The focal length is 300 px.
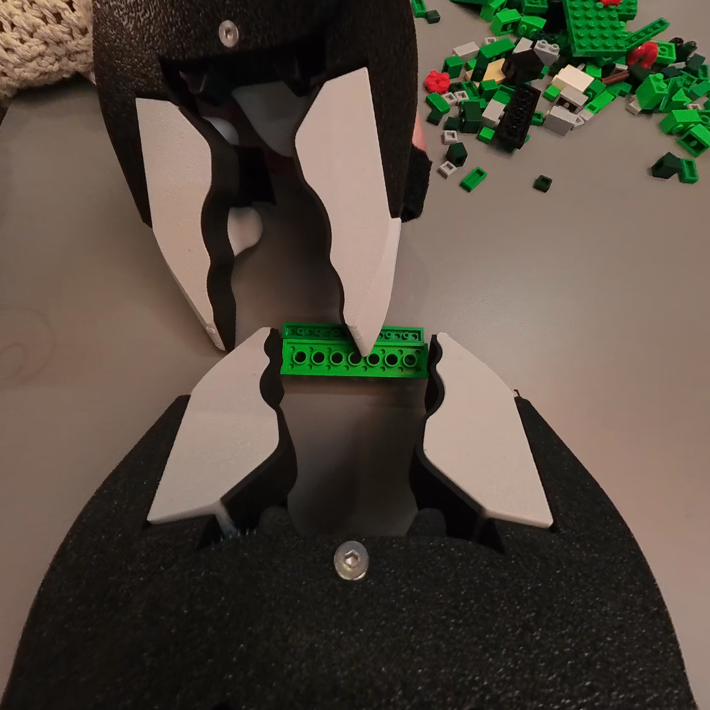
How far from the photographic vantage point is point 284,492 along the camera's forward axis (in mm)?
77

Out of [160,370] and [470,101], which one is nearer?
[160,370]

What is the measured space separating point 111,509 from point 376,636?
0.182ft

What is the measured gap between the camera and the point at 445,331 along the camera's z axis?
152 millimetres

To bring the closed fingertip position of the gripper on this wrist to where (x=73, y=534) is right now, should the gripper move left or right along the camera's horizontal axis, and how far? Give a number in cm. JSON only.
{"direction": "left", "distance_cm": 5.3}

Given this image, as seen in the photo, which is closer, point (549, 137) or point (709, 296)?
point (709, 296)

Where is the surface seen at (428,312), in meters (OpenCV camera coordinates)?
(0.038, -0.022, 0.155)

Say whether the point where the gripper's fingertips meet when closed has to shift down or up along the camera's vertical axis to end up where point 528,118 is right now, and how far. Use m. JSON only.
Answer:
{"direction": "up", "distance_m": 0.133}

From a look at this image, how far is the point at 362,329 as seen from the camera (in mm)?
116

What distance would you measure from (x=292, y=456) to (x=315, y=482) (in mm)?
64

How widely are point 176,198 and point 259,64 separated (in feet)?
0.166

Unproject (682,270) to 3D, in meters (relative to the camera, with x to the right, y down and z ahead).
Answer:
(0.182, -0.047, 0.166)

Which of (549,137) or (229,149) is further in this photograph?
(549,137)

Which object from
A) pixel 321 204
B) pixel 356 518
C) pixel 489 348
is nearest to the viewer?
pixel 321 204

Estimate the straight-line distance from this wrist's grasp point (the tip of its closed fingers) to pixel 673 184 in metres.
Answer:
0.219

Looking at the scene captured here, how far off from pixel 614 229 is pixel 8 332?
1.065 feet

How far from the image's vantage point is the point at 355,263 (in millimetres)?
105

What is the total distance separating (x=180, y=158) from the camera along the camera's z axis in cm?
10.2

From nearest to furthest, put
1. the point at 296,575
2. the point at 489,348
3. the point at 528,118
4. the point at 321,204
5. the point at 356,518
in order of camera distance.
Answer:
the point at 296,575
the point at 321,204
the point at 356,518
the point at 489,348
the point at 528,118

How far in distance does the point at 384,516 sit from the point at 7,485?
0.528 ft

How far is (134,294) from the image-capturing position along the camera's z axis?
152 millimetres

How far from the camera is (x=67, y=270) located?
154mm

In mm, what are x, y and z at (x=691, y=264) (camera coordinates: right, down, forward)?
(189, -51, 167)

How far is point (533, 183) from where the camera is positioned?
0.585ft

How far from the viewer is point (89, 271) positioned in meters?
0.154

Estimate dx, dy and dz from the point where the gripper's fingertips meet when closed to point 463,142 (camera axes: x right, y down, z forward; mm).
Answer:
(68, -122, 42)

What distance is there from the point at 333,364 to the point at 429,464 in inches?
2.73
